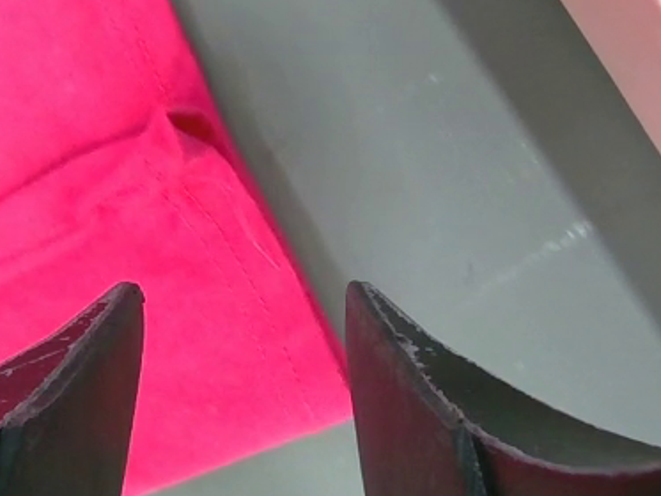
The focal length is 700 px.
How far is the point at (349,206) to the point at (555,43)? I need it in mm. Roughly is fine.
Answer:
69 mm
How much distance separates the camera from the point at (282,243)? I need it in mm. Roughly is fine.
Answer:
199 mm
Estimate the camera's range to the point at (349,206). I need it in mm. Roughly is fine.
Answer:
198 mm
